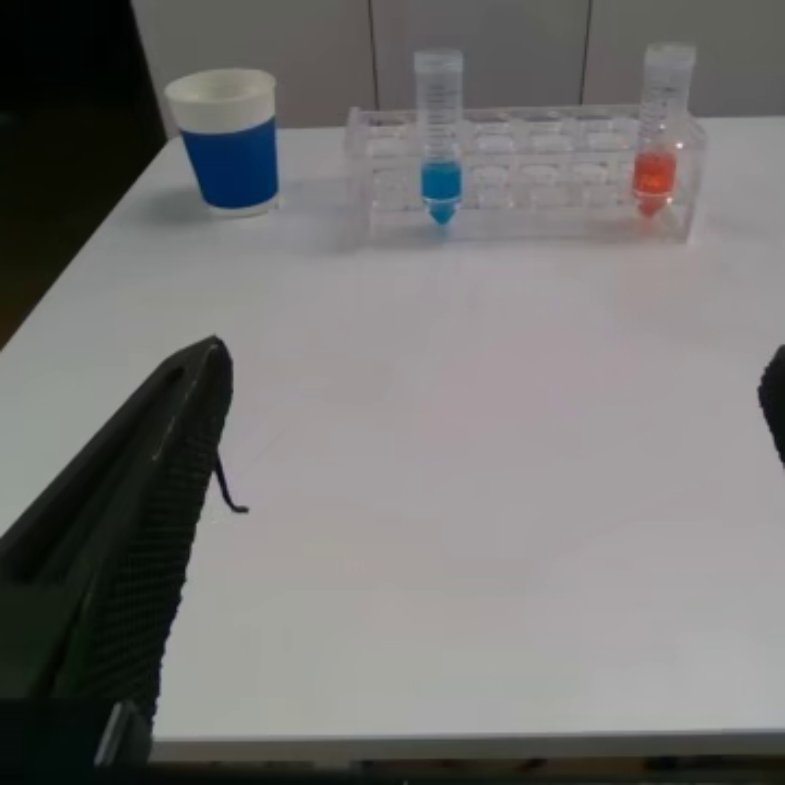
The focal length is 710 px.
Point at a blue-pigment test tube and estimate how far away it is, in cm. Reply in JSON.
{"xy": [435, 62], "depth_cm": 44.4}
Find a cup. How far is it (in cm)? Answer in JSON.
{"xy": [236, 177], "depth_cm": 51.8}
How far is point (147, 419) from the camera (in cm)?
9.5
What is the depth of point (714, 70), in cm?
116.4
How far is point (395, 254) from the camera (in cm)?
49.4
